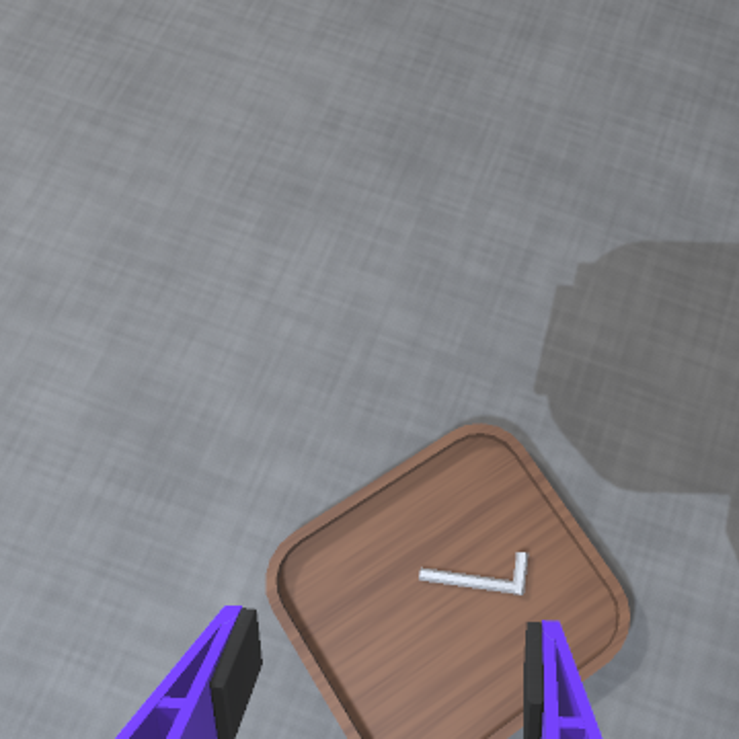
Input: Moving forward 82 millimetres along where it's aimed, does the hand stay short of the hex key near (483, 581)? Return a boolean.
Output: True
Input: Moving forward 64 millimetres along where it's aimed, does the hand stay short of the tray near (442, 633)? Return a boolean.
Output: True
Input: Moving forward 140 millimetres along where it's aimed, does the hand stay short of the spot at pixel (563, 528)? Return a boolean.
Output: True
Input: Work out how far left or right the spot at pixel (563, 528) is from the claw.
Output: Right 0.039 metres.
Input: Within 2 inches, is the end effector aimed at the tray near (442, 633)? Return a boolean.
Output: False
